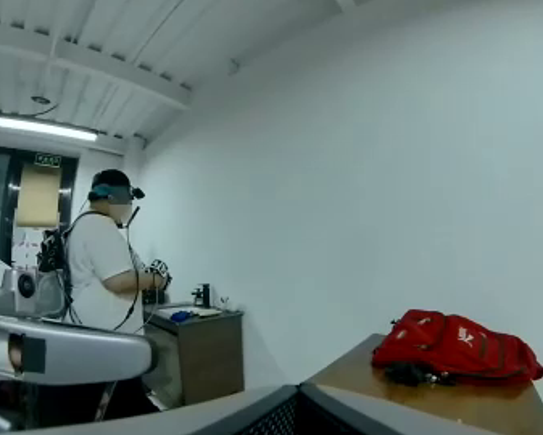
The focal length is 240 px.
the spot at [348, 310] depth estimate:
1.037 m
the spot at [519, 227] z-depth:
0.626 m
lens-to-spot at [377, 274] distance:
0.977 m
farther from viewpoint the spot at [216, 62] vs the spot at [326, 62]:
the spot at [216, 62]
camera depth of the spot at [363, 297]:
1.000 m
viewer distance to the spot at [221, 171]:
1.902 m
